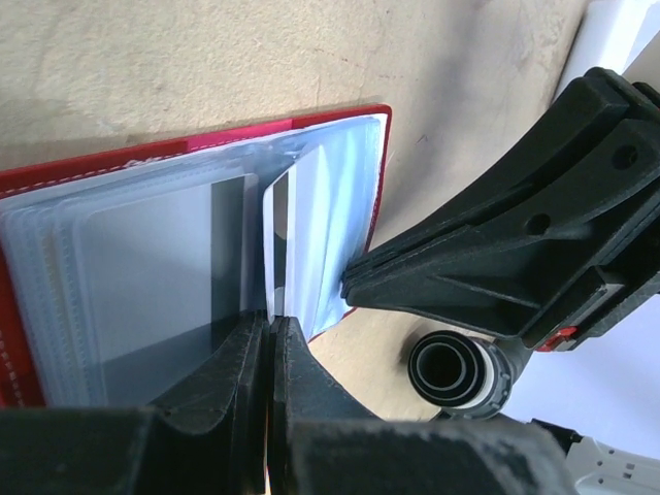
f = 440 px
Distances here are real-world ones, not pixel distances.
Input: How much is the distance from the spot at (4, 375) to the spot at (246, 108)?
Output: I get 96 mm.
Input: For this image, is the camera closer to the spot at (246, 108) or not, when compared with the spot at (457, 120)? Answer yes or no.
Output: Yes.
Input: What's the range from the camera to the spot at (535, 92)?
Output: Maybe 372 mm.
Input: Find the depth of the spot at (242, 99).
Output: It's roughly 131 mm from the lens.
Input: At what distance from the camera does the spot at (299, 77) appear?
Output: Depth: 147 mm.
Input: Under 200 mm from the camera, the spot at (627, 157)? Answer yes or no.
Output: Yes.
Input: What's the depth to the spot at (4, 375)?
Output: Roughly 97 mm from the viewpoint.
